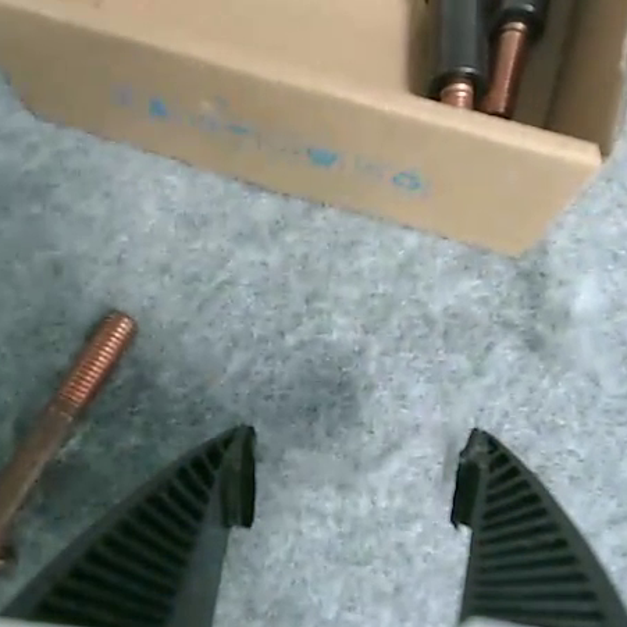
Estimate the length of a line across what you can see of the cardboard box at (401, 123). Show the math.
Real size: about 14.8 cm
Opposite edges: (64, 123), (619, 123)
Size in pixels = 619 - 64 = 555 px
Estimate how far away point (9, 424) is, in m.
0.163
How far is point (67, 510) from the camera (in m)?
0.157
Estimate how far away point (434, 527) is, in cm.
15.8
